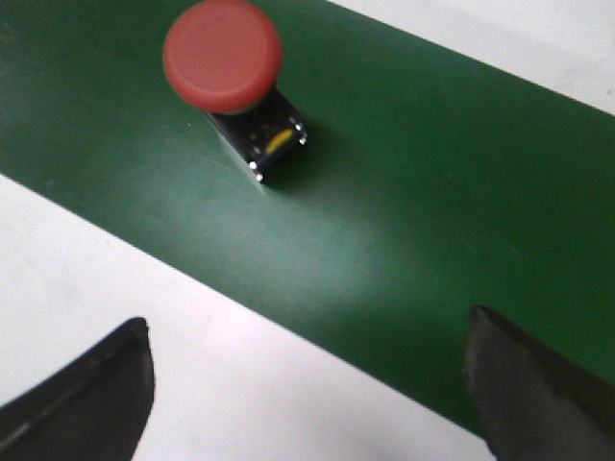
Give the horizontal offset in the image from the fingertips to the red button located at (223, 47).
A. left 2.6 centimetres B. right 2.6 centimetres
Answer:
A
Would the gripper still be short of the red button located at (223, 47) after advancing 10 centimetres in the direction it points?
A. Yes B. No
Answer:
B
